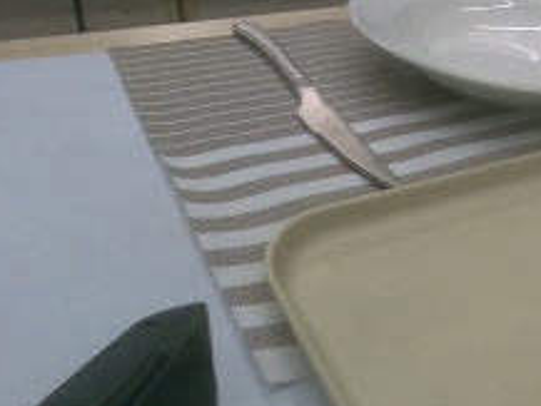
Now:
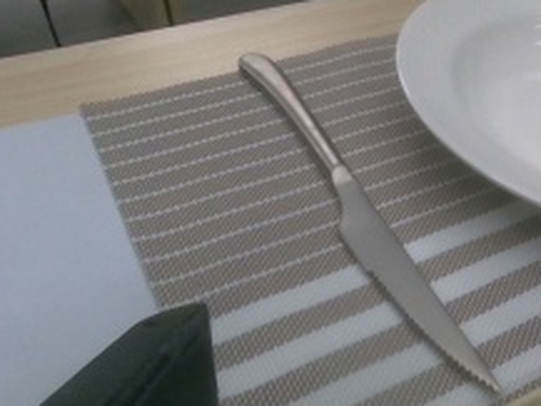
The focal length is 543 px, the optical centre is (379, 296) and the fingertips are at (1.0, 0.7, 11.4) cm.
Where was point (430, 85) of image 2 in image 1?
[376, 17]
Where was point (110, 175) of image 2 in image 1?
[126, 83]
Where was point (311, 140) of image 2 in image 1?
[284, 68]
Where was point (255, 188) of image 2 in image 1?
[238, 92]
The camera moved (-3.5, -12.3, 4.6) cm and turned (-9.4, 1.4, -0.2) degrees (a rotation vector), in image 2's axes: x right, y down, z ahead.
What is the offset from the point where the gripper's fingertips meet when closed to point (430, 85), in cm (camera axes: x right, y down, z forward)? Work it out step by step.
In image 1: (376, 17)
Lens distortion: small
Corrected for the turn = (376, 17) rotated by (9.4, -1.4, 0.2) degrees = (363, -107)
Shift in y = -107 - 85 = -192 px
Pixels from centre = -107 - 296 = -403 px
Depth = (focal length · move down - pixels from centre · move ahead) / shift = (543 · (-12.3) - (-403) · 4.6) / (-192) = (-6678.9 - (-1853.8)) / (-192) = -4825.1 / (-192) = 25.1 cm
Right of the camera = (x - centre x) · depth / focal length = (430 - 379) · 25.1 / 543 = 2.4 cm
Down from the camera = (y - centre y) · depth / focal length = (85 - 296) · 25.1 / 543 = -9.8 cm
Offset = (right, down, depth) - fingertips = (2.4, -9.8, 25.1) - (1.0, 0.7, 11.4) = (1.4, -10.5, 13.7) cm
Would the fingertips close on that exact spot? no
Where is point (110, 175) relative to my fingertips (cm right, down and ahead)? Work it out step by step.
In image 1: (126, 83)
Lens distortion: small
Corrected for the turn = (126, 83) rotated by (9.4, -1.4, 0.2) degrees = (88, -33)
Shift in y = -33 - 175 = -208 px
Pixels from centre = -33 - 296 = -329 px
Depth = (focal length · move down - pixels from centre · move ahead) / shift = (543 · (-12.3) - (-329) · 4.6) / (-208) = (-6678.9 - (-1513.4)) / (-208) = -5165.5 / (-208) = 24.8 cm
Right of the camera = (x - centre x) · depth / focal length = (110 - 379) · 24.8 / 543 = -12.3 cm
Down from the camera = (y - centre y) · depth / focal length = (175 - 296) · 24.8 / 543 = -5.5 cm
Offset = (right, down, depth) - fingertips = (-12.3, -5.5, 24.8) - (1.0, 0.7, 11.4) = (-13.3, -6.2, 13.4) cm
Would the fingertips close on that exact spot? no
